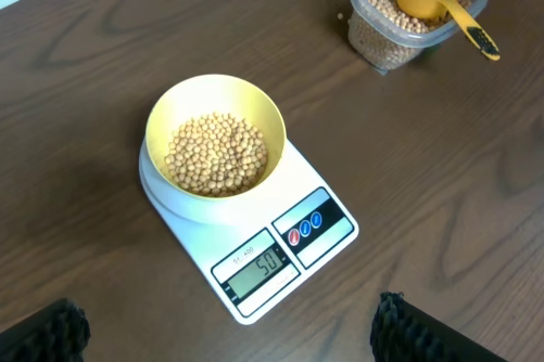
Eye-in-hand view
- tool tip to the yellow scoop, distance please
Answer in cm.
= 42.0
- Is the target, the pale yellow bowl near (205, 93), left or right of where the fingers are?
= left
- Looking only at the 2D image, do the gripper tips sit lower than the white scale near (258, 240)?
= yes
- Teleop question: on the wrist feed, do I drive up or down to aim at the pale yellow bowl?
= up
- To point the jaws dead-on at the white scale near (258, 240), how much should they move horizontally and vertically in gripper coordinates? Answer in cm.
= 2.5 to the right / 11.3 down
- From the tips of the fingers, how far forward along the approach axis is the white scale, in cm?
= 21.2
